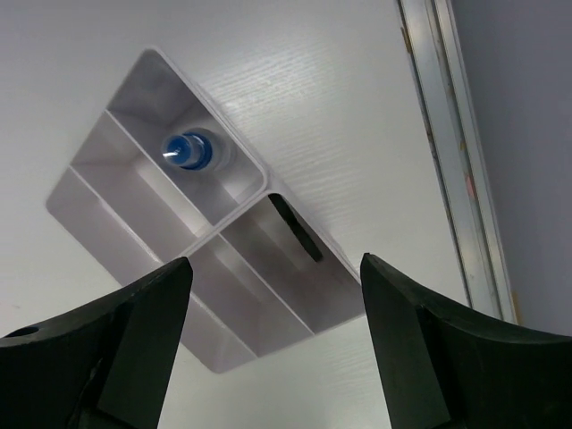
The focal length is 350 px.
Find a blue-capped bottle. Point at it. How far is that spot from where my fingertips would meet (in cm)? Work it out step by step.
Where the fingertips would meet: pixel (275, 262), depth ≈ 14.9 cm
Blue-capped bottle: pixel (195, 149), depth ≈ 19.6 cm
Forward = object depth − fingertip depth = 19.6 − 14.9 = 4.7 cm
Right of the fingertips ≈ -4.6 cm
Down from the fingertips ≈ -5.7 cm
Distance = √(forward² + right² + down²) = √(4.7² + (-4.6)² + (-5.7)²) = 8.7 cm
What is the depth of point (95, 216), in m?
0.303
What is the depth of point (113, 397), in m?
0.083
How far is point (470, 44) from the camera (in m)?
0.313
